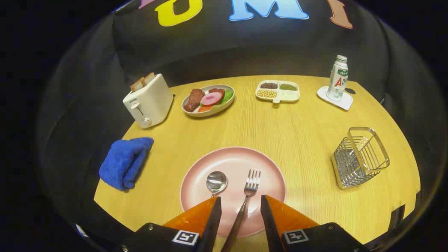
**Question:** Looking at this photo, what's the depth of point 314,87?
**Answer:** roughly 47.5 centimeters

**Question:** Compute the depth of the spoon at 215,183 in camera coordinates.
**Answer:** roughly 25.7 centimeters

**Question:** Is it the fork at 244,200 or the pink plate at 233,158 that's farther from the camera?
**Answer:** the pink plate

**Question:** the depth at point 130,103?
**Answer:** roughly 38.0 centimeters

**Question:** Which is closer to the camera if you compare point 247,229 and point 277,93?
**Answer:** point 247,229

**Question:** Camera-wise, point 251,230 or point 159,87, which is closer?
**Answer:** point 251,230

